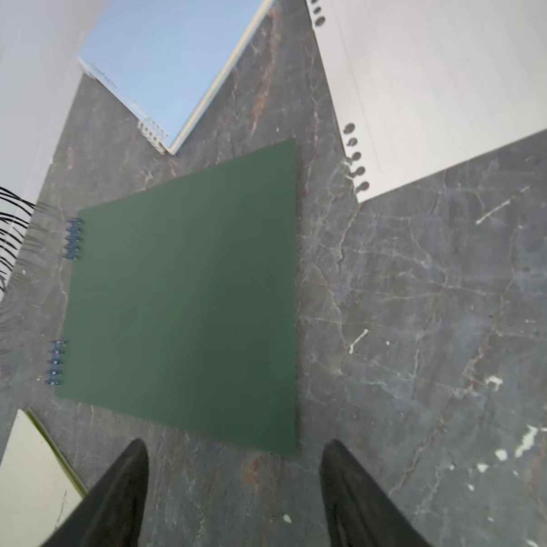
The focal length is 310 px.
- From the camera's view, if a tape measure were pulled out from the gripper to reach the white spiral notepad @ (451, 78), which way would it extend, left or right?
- right
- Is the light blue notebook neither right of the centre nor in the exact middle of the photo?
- yes
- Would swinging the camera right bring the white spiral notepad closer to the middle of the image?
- yes
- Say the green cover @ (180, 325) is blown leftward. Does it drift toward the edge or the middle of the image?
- the edge
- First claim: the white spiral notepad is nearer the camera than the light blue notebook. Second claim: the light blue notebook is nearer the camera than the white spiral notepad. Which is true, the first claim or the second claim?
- the first claim
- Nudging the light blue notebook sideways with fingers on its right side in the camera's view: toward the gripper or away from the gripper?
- away from the gripper
